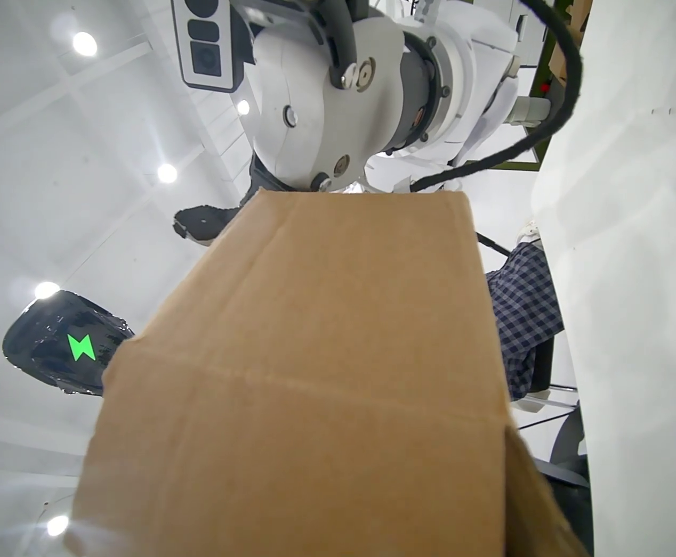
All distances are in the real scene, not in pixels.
Prompt: What is the Euclidean distance between the spot at (77,400) and the spot at (485,37)? Round it. Write numbers in words.
Response: sixteen feet

Prompt: Compute the depth of the spot at (77,400) in camera coordinates. Round it. Write numbers in words.
Response: ten feet

Prompt: Give me the range from the camera to the spot at (215,199). Round it. Write numbers in words.
Response: fourteen feet

Prompt: what's the real distance the spot at (81,216) to the spot at (127,29)
Round it. Write numbers in words.
Response: nine feet

Prompt: Judging from the image, how far is the spot at (75,332) from the spot at (215,199)? Round it. Write numbers in words.
Response: fifteen feet

Prompt: Would you say the spot at (75,332) sits under 3.1 feet away from the camera? Reply YES or NO.
Response: YES

Prompt: I want the one farther from the camera, the spot at (127,29) or the spot at (487,84).
Response: the spot at (127,29)

Prompt: Please compare the spot at (81,216) and the spot at (485,37) and say which is nearer to the camera.
Response: the spot at (485,37)

